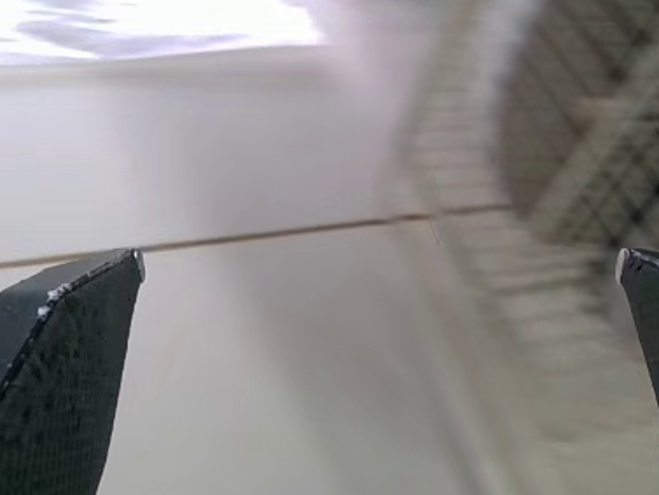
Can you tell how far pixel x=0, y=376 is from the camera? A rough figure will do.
6 cm.

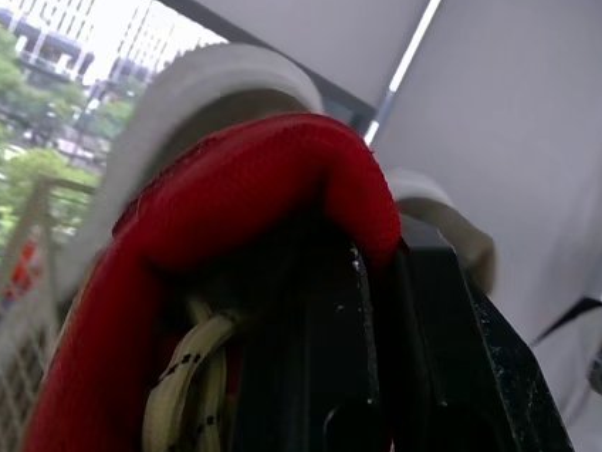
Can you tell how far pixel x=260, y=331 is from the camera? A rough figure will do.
7 cm.

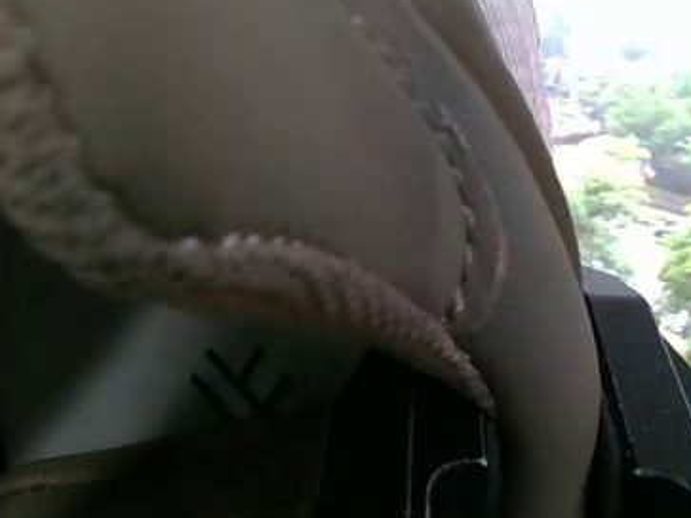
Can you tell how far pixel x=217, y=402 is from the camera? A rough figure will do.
10 cm.

